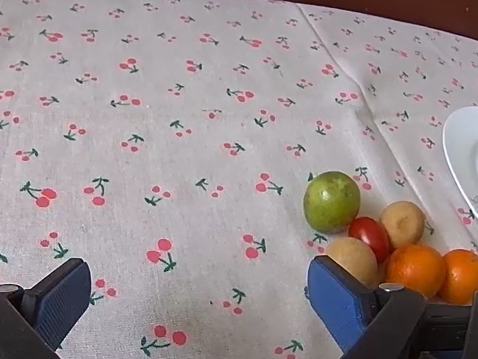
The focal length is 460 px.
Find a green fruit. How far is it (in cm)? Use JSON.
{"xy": [332, 200], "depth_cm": 21.3}
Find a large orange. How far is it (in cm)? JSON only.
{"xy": [418, 266], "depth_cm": 19.2}
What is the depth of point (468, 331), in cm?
7.2
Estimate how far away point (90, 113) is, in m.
0.257
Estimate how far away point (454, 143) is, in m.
0.292
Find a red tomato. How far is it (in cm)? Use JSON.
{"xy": [363, 227], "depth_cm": 21.7}
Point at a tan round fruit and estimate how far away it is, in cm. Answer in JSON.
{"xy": [404, 222], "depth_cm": 21.7}
